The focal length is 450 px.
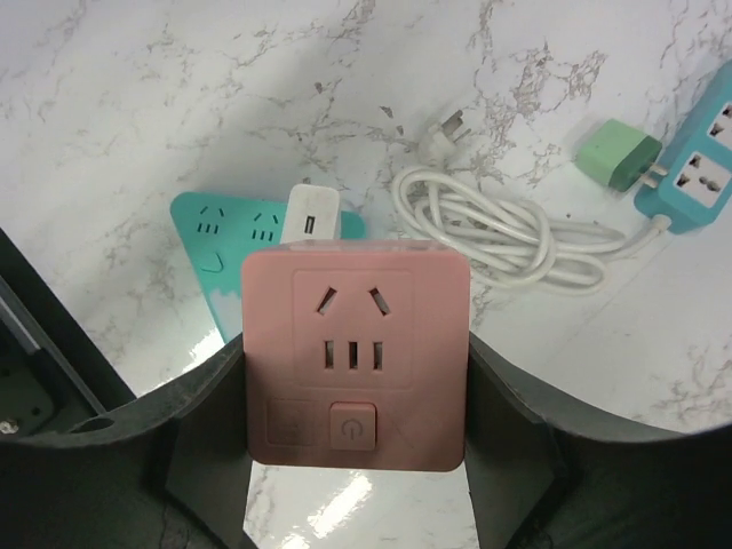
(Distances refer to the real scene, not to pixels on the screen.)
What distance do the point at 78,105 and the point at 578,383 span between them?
18.84 inches

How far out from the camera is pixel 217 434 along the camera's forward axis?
0.317ft

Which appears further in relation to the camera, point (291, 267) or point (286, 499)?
point (286, 499)

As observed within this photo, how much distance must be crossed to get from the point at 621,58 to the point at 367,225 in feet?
0.864

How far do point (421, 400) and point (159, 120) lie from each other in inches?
14.41

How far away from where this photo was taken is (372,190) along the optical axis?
0.371 metres

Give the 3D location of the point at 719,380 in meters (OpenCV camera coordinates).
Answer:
(0.279, 0.082, 0.347)

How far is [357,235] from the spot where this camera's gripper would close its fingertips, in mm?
195

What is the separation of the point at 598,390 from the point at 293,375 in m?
0.313

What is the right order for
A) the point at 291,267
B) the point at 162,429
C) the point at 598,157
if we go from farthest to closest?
the point at 598,157 → the point at 291,267 → the point at 162,429

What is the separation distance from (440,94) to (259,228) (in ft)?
0.631

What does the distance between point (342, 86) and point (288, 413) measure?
330mm

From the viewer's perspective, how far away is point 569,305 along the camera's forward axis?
35.5 centimetres

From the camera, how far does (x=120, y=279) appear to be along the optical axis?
1.200ft

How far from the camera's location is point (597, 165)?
0.346 m

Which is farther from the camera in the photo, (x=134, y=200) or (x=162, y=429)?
(x=134, y=200)

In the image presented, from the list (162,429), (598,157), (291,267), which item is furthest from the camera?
(598,157)

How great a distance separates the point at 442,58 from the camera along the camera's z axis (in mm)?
384

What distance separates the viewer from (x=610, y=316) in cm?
35.5

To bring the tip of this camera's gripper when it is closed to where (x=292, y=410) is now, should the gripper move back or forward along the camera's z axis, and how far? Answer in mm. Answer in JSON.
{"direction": "back", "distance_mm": 30}

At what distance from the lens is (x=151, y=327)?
0.361 metres

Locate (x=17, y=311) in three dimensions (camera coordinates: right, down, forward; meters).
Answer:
(-0.288, 0.030, 0.368)

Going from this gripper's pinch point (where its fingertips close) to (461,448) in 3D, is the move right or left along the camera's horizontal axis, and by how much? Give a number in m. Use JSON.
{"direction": "right", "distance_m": 0.028}

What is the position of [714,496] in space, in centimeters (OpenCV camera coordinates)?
(3.3, 2.1, 4.2)

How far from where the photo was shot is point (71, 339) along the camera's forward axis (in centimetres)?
36.5

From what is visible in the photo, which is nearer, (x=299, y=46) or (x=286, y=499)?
(x=286, y=499)

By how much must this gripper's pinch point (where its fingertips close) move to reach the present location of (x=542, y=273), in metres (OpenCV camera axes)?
(0.130, -0.022, 0.171)
